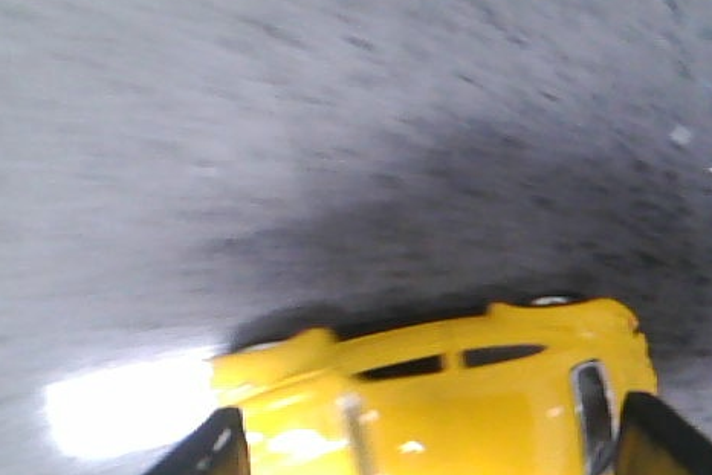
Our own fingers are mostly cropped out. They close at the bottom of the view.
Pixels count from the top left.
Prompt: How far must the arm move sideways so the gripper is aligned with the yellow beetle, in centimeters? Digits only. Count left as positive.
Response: -0.5

